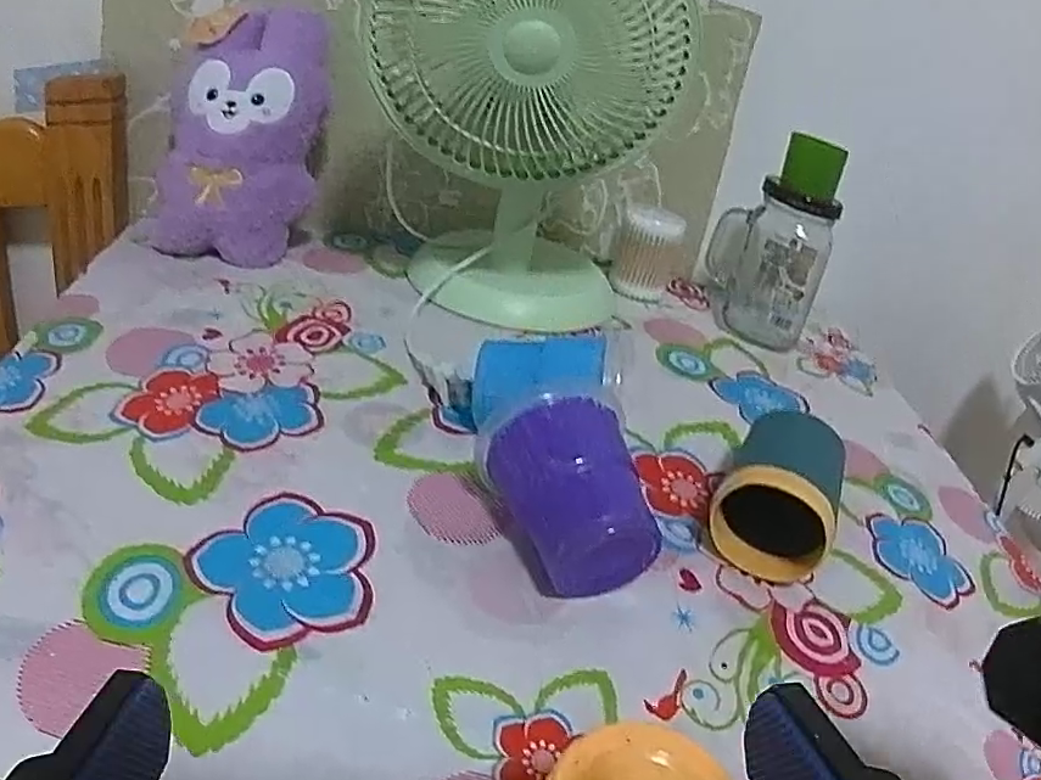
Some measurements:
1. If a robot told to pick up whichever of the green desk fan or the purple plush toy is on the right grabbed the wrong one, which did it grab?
The purple plush toy.
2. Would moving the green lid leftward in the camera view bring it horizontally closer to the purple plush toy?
Yes.
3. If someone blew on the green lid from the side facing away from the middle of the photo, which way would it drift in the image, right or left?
Left.
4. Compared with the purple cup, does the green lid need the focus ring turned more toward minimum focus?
No.
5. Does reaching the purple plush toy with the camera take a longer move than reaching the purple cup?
Yes.
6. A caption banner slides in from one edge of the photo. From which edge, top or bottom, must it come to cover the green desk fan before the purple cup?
Top.
